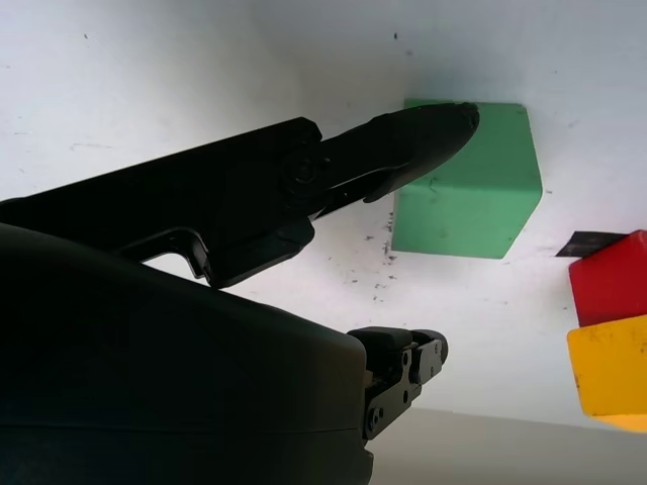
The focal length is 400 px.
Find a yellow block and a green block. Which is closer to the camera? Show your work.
Yellow block: pixel (608, 351), depth: about 20.4 cm
Green block: pixel (468, 207), depth: about 14.3 cm
Compare the depths: 14.3 < 20.4
Closer: green block
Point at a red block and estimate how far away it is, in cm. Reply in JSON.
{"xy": [610, 278], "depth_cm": 22.3}
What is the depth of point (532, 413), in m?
0.668
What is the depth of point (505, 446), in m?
0.718
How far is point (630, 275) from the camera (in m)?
0.211
